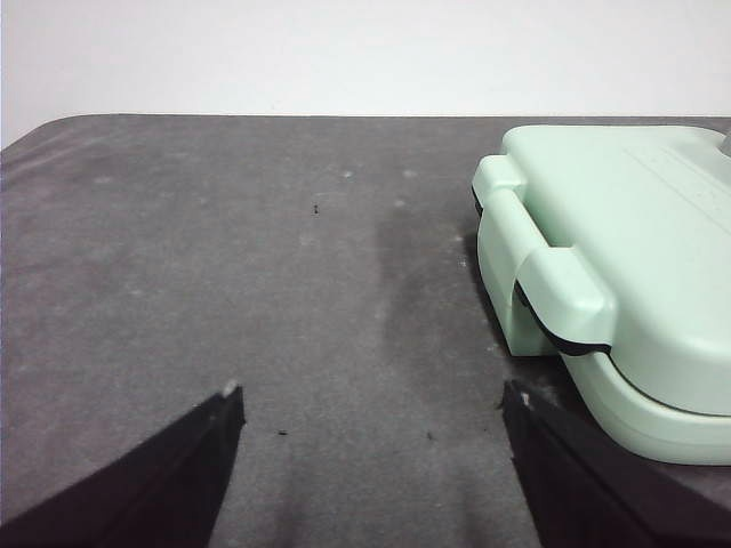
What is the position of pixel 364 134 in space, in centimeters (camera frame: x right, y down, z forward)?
(-1.1, -16.9, 62.5)

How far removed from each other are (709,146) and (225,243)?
0.349 metres

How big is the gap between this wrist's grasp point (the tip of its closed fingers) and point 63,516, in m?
0.068

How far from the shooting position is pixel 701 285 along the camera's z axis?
0.697 feet

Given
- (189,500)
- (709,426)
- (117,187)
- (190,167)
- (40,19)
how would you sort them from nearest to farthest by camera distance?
(189,500), (709,426), (117,187), (190,167), (40,19)

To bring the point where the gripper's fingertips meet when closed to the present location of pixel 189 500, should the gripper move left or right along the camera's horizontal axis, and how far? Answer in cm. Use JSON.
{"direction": "left", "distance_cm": 3.4}

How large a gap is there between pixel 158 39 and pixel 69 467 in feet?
1.810

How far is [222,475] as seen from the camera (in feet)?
0.354

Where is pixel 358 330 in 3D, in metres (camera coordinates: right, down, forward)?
(-0.010, 0.035, 0.319)

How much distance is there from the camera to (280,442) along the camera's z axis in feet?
0.818

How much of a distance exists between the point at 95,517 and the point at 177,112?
68.5cm

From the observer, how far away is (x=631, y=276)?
0.219m

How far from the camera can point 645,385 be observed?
0.668ft

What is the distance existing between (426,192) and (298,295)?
19.5 centimetres

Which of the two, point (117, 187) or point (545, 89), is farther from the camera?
point (545, 89)

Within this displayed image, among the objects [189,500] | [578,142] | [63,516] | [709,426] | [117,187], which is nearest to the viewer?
[63,516]

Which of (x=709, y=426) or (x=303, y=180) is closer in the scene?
(x=709, y=426)

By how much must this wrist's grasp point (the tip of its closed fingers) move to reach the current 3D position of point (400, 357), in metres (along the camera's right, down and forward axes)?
(0.014, 0.019, 0.177)

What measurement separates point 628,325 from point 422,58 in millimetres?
538

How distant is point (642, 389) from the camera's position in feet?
0.675

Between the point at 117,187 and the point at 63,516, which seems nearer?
the point at 63,516

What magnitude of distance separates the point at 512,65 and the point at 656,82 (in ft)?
0.654

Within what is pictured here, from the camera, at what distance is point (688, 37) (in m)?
0.660

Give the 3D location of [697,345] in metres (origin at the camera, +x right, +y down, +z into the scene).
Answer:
(0.116, 0.026, 0.188)

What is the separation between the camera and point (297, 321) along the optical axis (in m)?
0.325

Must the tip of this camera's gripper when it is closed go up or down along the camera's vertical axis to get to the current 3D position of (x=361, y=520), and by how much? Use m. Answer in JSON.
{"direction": "down", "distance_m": 0.073}

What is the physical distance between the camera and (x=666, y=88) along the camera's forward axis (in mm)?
697
